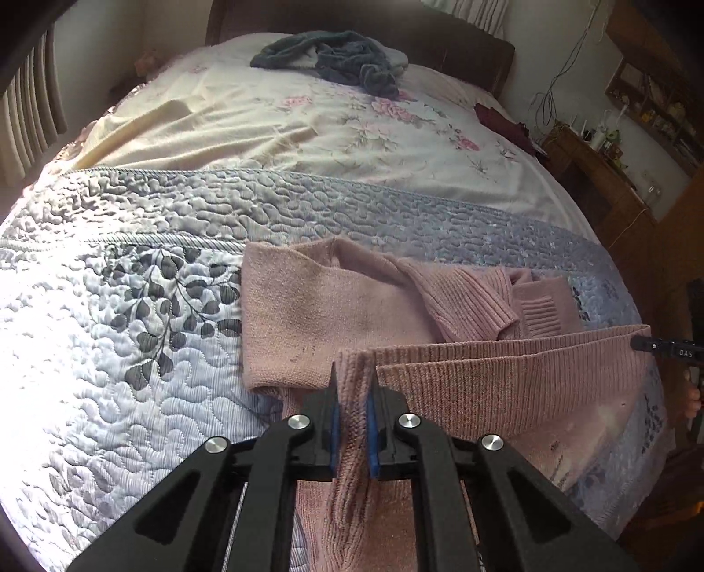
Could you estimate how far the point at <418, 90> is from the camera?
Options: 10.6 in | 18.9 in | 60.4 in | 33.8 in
33.8 in
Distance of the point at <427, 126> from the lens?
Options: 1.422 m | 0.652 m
0.652 m
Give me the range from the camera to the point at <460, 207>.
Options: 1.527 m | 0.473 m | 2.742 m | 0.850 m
0.473 m
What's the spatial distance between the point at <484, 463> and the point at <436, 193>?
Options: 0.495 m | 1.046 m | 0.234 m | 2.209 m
0.495 m
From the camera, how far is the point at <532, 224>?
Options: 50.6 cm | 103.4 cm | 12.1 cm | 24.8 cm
50.6 cm
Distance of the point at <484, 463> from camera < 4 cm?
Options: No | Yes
No
